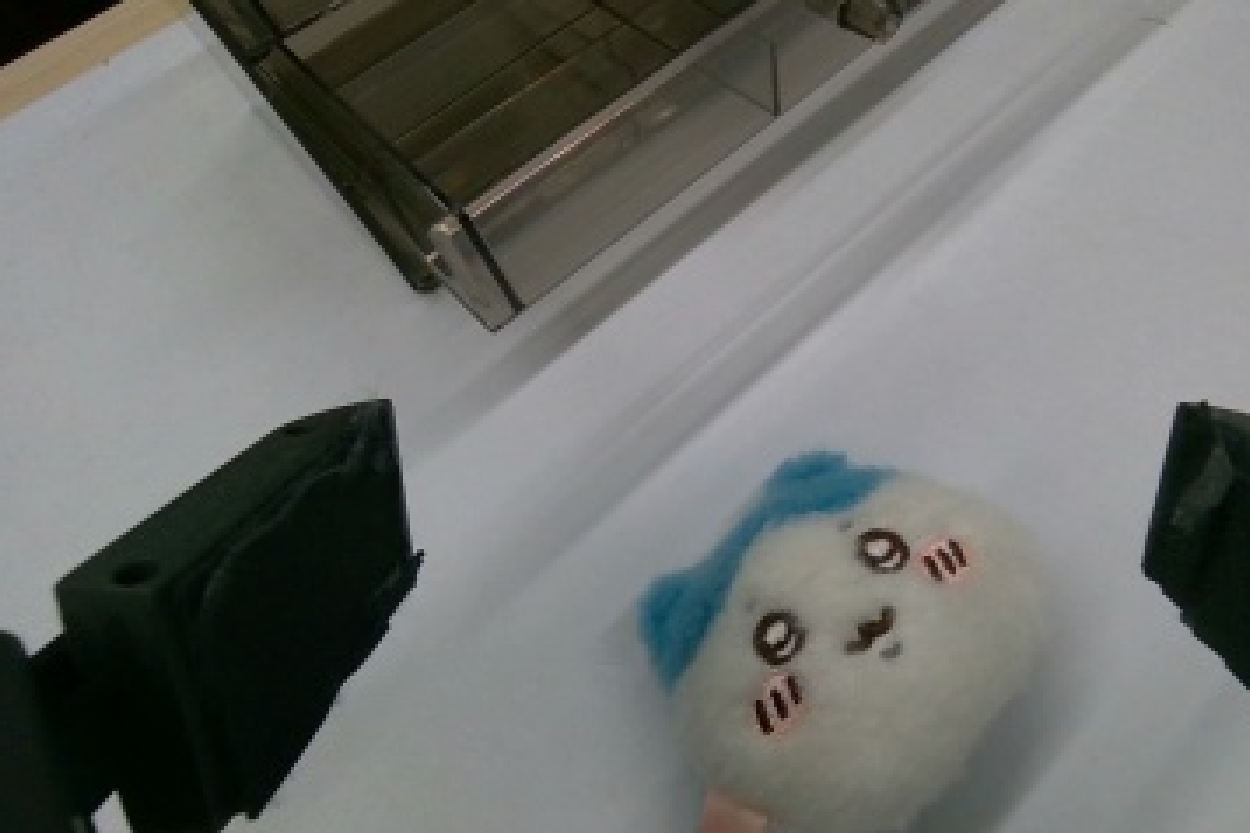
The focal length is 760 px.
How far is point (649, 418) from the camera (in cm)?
17.5
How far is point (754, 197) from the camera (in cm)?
20.4
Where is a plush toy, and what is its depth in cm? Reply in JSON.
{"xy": [842, 638], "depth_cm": 11.1}
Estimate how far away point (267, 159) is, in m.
0.246
